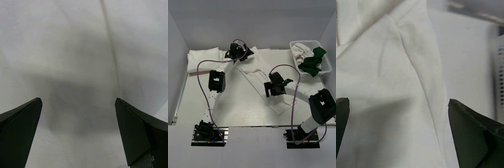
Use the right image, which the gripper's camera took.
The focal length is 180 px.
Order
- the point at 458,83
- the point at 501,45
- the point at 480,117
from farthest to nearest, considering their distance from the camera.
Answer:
the point at 501,45 > the point at 458,83 > the point at 480,117

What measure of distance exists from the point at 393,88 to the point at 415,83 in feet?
0.092

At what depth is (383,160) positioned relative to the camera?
0.549 feet

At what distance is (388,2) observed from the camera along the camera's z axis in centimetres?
17.5

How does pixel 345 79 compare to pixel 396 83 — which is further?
pixel 396 83

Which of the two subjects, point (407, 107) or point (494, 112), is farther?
point (494, 112)

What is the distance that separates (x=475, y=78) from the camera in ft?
1.249

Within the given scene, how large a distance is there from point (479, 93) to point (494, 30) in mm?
185

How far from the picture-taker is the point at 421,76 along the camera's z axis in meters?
0.206

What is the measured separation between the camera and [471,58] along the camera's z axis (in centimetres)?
36.4

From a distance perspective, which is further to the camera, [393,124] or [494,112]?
[494,112]

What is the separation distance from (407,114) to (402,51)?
6.5cm

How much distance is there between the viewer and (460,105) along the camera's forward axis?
0.127m

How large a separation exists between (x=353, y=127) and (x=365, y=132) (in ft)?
0.043

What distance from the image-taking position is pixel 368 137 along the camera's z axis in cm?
16.2

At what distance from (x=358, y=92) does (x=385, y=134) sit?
0.162 ft

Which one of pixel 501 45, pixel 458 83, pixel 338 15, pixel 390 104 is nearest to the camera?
pixel 338 15

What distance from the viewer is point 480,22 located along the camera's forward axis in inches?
15.59

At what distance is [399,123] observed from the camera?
0.181 m

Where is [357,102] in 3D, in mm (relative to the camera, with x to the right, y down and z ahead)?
(-56, 17, 155)

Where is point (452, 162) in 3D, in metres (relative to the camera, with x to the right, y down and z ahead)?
(0.054, 0.133, 0.307)

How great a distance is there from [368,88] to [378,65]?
0.078ft

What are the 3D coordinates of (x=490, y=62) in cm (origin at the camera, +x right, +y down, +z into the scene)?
(16.9, -5.1, 44.9)
